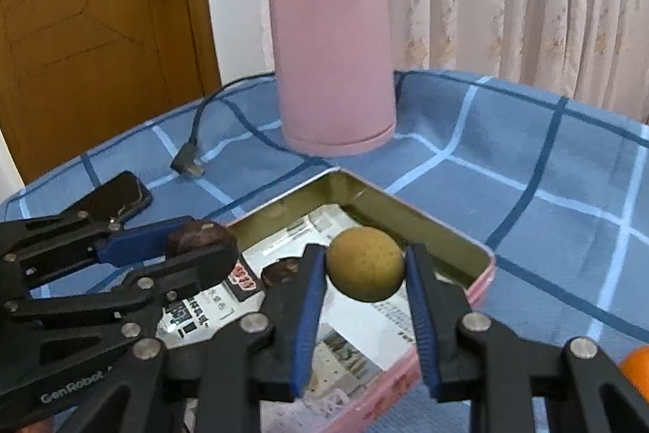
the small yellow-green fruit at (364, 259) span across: 1.0in
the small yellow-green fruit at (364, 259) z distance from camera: 4.2in
